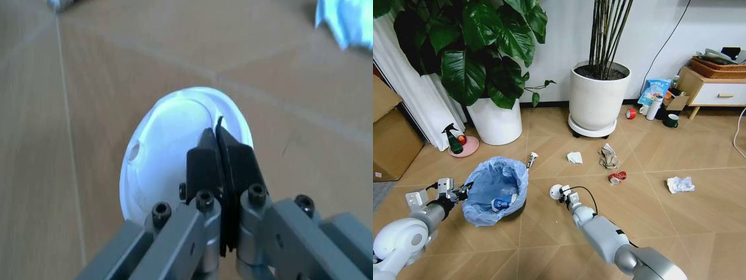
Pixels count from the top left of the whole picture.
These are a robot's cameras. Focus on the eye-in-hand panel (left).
- the spot at <295, 53> or the floor @ <95, 144> farther away: The spot at <295, 53>.
- the spot at <169, 17> distance from lens: 28.3 cm.
- measured depth of the spot at <46, 65>: 23.4 cm.
- the spot at <104, 131> z distance from camera: 19.9 cm.
